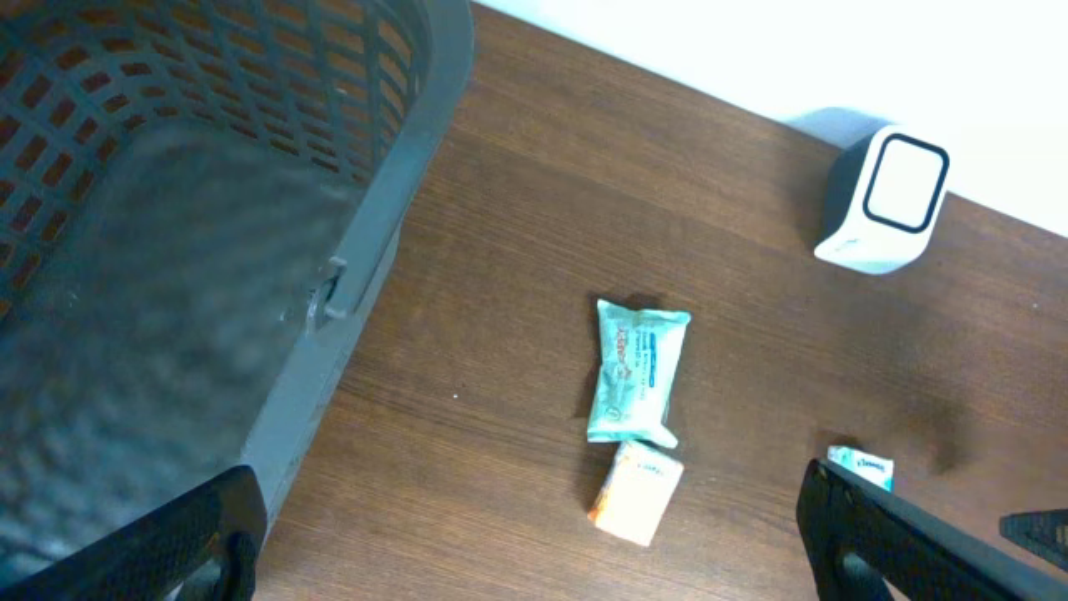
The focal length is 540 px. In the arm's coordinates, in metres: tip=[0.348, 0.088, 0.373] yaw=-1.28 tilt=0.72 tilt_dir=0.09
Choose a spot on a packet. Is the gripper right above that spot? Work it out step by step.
Packet: pixel (643, 334)
Going straight down, the gripper lands at: (453, 450)
Error right in the picture ≈ 0.164 m
Error up in the picture ≈ 0.103 m
Picture right, in the arm's axes = (cos(yaw), sin(yaw)) = (cos(-1.28), sin(-1.28)) = (0.287, -0.958)
Picture up, in the arm's axes = (-sin(yaw), cos(yaw)) = (0.958, 0.287)
Move = error right × picture right + error up × picture up = 0.164 × (0.287, -0.958) + 0.103 × (0.958, 0.287) = (0.146, -0.128) m
Goal = tip + move = (0.348, 0.088) + (0.146, -0.128) = (0.494, -0.040) m
Distance to move = √(0.146² + (-0.128)²) = 0.194 m
Lined up (within 0.02 m)? 0.194 ≥ 0.02, so no
